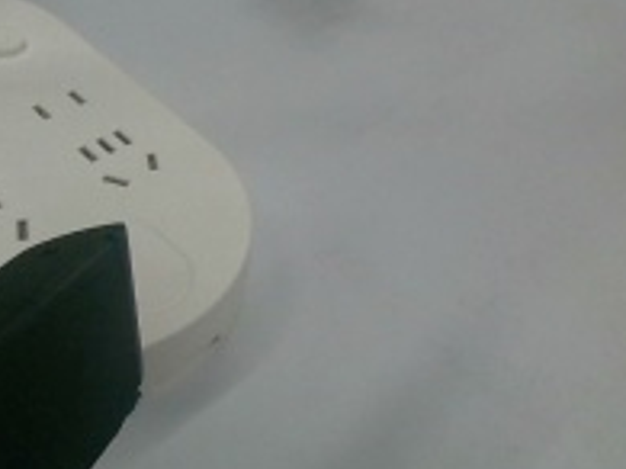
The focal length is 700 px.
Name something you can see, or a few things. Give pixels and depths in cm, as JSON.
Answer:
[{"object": "plain round button", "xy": [4, 46], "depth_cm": 24.8}]

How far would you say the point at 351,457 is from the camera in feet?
0.70

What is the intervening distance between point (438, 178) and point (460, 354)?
85 mm

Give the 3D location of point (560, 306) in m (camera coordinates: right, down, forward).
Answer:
(0.096, 0.028, 0.261)

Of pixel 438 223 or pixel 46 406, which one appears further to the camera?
pixel 438 223

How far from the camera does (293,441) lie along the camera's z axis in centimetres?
21.5

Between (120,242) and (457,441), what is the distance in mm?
165

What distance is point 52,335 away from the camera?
0.246ft

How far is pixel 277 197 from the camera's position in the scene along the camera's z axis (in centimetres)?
27.4

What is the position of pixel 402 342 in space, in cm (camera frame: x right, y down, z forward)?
(3.2, 3.7, 24.2)

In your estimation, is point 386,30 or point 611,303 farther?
point 386,30

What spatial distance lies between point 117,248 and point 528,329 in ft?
0.65

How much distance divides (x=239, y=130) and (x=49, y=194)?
96 mm

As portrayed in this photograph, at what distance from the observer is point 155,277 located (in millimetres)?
203

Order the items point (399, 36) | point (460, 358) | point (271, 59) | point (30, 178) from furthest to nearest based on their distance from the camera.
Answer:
point (399, 36) > point (271, 59) > point (460, 358) > point (30, 178)

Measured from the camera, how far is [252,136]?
293 millimetres

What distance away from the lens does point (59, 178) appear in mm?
219

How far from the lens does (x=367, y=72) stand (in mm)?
331
